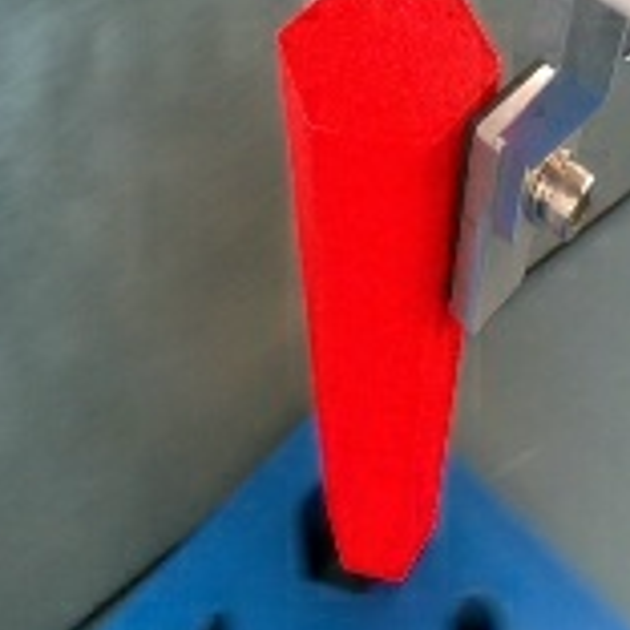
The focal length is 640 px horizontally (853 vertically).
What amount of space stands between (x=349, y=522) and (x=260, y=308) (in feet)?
0.421

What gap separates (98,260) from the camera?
286 millimetres

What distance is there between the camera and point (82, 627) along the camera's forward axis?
284 millimetres

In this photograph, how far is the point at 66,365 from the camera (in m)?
0.281

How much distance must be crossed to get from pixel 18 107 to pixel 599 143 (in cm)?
32.1

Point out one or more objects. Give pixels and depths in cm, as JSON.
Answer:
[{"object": "rod", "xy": [385, 272], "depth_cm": 13.1}, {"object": "board", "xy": [252, 587], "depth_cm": 23.3}]

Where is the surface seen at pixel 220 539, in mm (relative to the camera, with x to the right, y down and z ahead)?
(-36, 65, 245)

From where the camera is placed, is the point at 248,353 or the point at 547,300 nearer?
the point at 248,353

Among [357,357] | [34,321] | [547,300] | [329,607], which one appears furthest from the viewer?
[547,300]

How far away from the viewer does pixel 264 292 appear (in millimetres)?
312

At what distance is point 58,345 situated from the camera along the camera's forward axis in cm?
28.0

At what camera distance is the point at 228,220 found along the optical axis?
0.306 meters

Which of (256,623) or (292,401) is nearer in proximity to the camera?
(256,623)

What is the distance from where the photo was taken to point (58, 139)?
0.282 meters

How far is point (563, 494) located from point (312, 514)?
124 millimetres

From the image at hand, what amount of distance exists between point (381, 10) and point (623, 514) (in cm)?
23.6

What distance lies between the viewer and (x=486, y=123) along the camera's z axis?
0.106m

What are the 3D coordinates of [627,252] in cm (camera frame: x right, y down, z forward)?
(19.1, -2.9, 37.2)
